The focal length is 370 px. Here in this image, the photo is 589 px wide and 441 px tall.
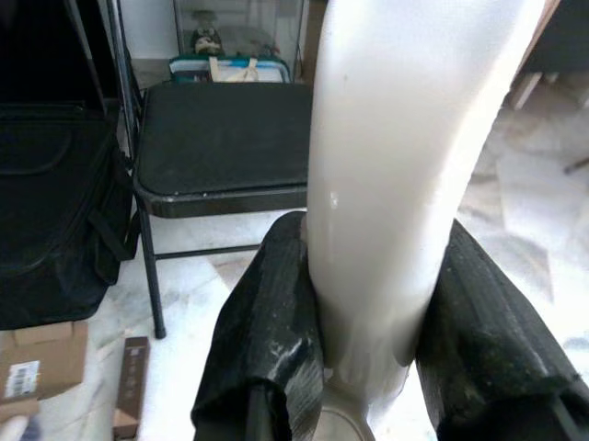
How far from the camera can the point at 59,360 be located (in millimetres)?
747

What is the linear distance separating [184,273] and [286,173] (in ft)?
1.560

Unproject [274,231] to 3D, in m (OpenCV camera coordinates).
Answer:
(-0.004, 0.003, 0.073)

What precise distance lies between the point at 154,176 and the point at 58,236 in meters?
0.268

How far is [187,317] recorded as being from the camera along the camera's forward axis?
843 mm

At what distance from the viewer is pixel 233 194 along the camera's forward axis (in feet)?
1.775

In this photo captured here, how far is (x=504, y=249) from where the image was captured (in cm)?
108.5

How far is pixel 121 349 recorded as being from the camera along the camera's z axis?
782mm

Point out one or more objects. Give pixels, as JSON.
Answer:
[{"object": "dustpan handle", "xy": [396, 166]}]

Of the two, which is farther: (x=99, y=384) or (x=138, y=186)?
(x=99, y=384)

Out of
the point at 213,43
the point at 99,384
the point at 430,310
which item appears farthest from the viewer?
the point at 213,43

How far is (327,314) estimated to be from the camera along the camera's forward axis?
2.52 inches

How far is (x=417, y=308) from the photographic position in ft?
0.204

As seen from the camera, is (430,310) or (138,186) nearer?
(430,310)

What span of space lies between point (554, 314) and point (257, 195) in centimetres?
86.7

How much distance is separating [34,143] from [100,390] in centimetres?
56.3

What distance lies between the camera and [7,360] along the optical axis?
0.735 metres

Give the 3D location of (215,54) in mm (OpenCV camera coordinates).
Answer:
(-266, -533, 1236)
